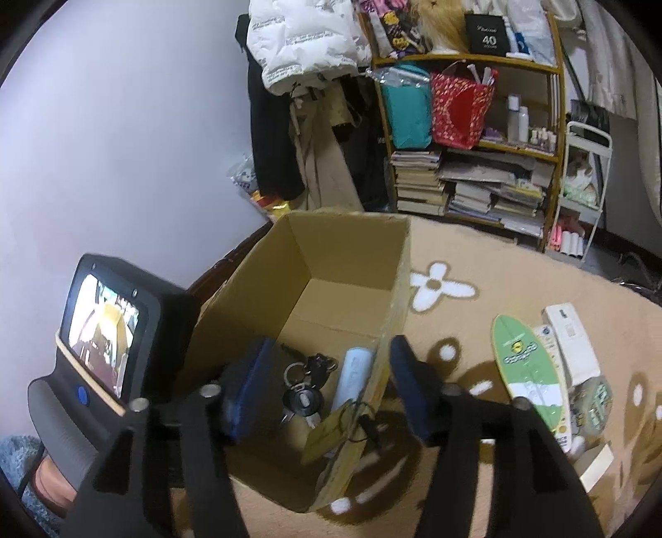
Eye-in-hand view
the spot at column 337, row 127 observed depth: 93.0 cm.
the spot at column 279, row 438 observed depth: 20.6 cm.
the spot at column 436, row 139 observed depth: 75.4 cm.
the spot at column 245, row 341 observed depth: 24.5 cm.
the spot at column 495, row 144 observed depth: 67.5 cm.
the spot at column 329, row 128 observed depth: 89.6 cm.
